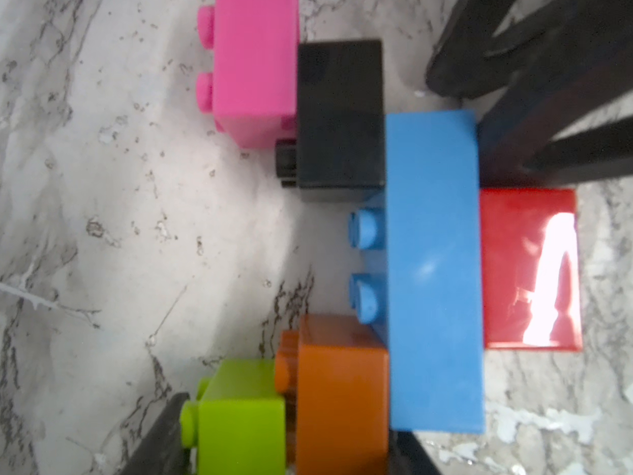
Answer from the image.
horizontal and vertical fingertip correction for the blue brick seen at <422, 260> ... Right: 3 centimetres, then up: 5 centimetres.
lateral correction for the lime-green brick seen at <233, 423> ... Left: 1 centimetre.
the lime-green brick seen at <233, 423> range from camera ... 8 centimetres.
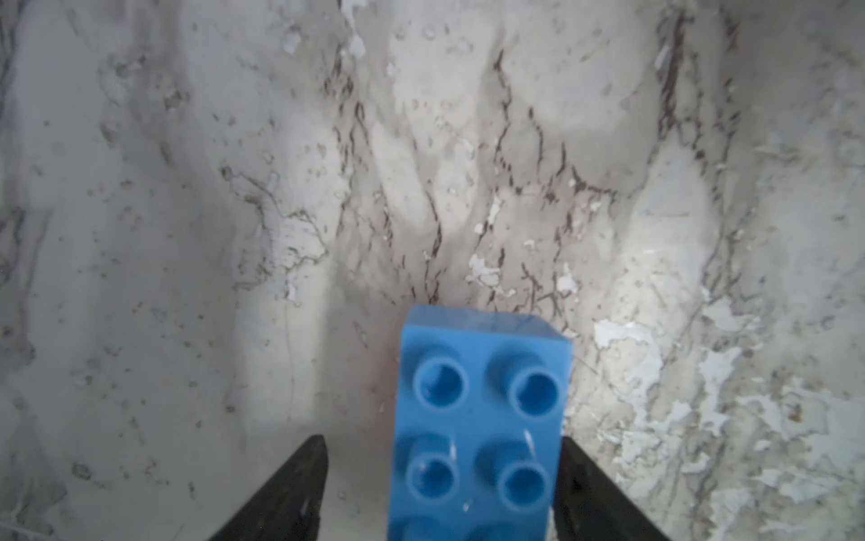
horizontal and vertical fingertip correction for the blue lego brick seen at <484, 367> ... Right: 1 centimetre, then up: 4 centimetres.
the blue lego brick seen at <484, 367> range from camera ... 7 centimetres.
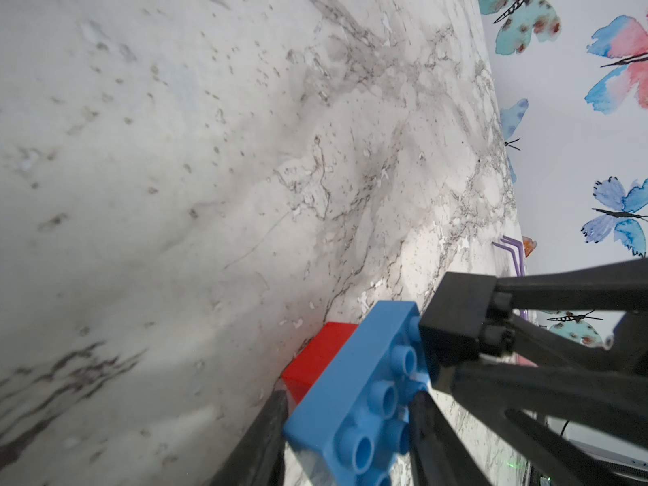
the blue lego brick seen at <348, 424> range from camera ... 8 centimetres.
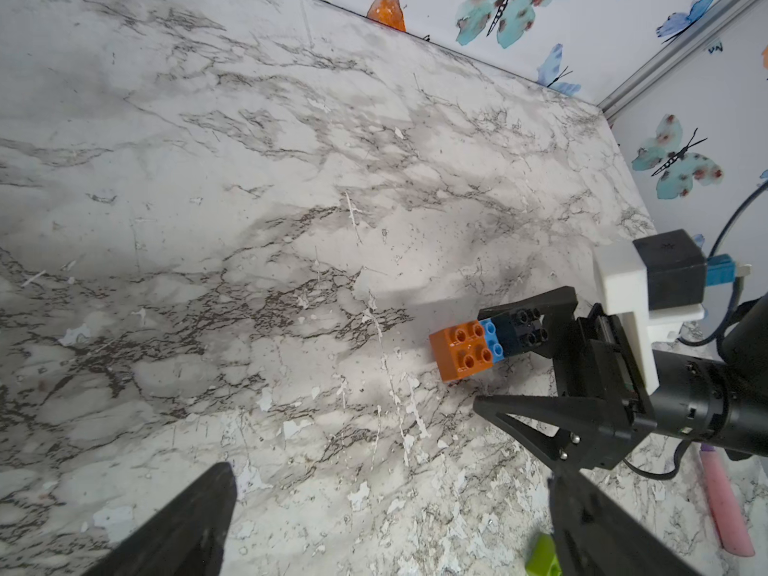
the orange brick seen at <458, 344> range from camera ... 22 centimetres.
